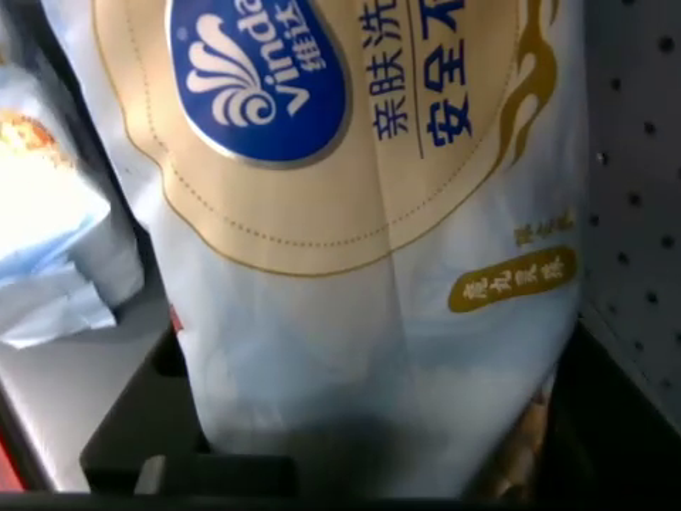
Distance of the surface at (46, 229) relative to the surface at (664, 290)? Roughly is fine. About 276 mm, straight-line.
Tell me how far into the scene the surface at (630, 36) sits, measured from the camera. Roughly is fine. Roughly 194 mm.
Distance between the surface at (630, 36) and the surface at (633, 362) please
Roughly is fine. Somewhere around 177 mm.
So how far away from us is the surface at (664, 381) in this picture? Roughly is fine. The depth is 261 mm.
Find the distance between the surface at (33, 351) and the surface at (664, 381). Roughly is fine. About 337 mm apart.
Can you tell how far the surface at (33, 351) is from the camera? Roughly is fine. 228 mm.
